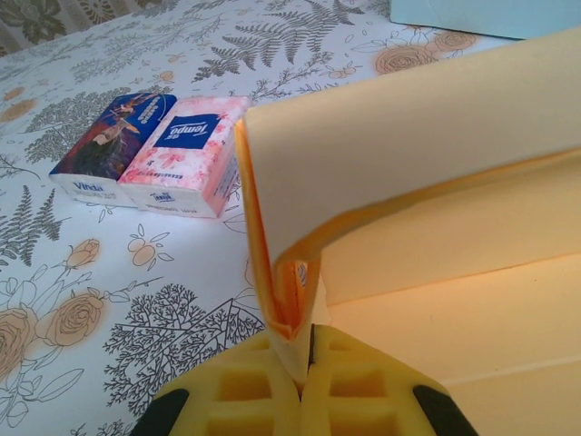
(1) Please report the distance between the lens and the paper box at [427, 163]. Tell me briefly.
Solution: I'd say 59 mm.
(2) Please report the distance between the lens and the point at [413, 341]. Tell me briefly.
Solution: I'd say 136 mm.
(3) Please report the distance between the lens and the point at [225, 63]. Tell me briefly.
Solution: I'd say 293 mm.
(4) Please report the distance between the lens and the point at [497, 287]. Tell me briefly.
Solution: I'd say 142 mm.
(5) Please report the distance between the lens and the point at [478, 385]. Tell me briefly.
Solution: I'd say 124 mm.
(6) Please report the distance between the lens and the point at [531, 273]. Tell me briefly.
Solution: I'd say 143 mm.
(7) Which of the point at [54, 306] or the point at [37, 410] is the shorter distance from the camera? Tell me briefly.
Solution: I'd say the point at [37, 410].
